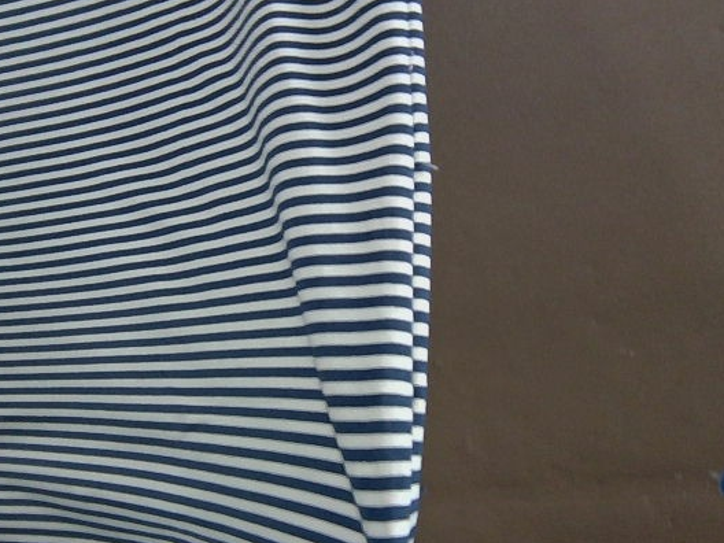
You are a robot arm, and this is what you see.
the spot at <200, 296> rearward offset from the spot at <392, 191>	3.2 cm
the spot at <342, 372> depth estimate	18.4 cm
farther from viewpoint the spot at <350, 538> vs the spot at <514, 87>	The spot at <514, 87>
the spot at <392, 191> to the spot at <479, 118> straight line	8.0 cm
camera depth of the spot at <479, 118>	25.6 cm
the spot at <159, 450> camera range	21.3 cm
3D distance between the spot at <200, 296> and the spot at <350, 538>	9.9 cm
